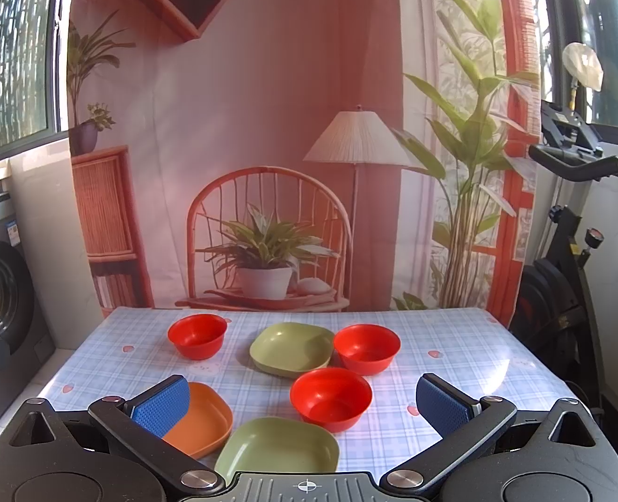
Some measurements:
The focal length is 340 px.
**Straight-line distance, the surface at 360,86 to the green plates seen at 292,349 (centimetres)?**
58.5 cm

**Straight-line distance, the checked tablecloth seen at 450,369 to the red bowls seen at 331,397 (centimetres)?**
23.3 cm

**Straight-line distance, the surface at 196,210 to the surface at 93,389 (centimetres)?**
48.1 cm

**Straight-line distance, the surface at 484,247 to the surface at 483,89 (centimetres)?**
41.1 cm

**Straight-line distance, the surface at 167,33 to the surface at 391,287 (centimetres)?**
86.6 cm

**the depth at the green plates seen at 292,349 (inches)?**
25.5 in

